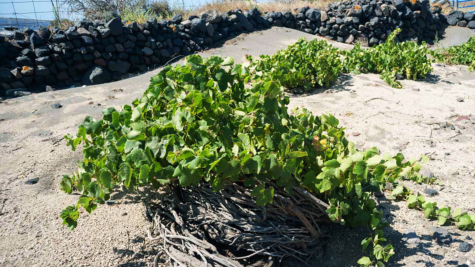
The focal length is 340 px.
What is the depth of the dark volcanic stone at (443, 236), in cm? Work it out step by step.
Edges: (432, 236), (451, 236)
Actual size ≈ 11.5 cm
Size in pixels = 451 - 432 = 19 px
Distance from the camera = focal length × actual size / size in pixels = 340 × 11.5 / 19 = 205.8 cm
